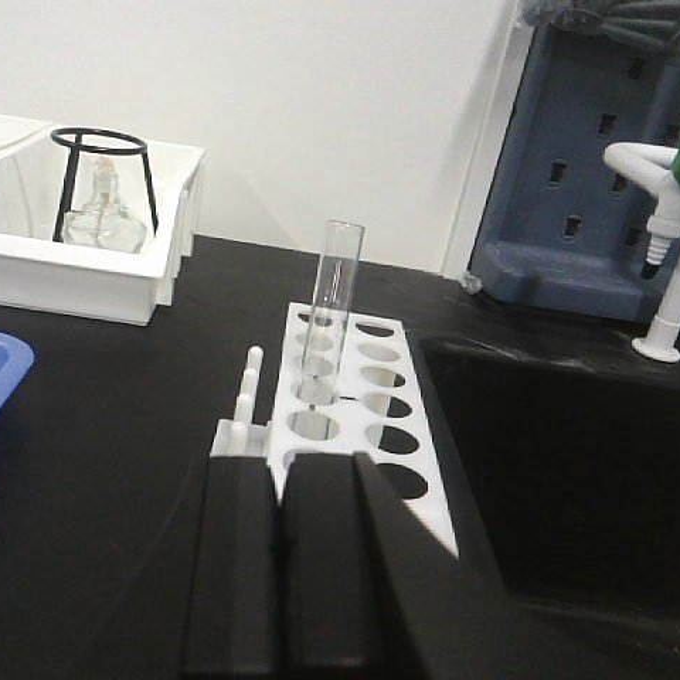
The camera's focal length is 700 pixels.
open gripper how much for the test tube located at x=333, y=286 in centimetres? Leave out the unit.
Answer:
2.0
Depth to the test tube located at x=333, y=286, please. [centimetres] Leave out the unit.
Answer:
34.4
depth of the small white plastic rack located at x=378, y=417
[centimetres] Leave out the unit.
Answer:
31.2
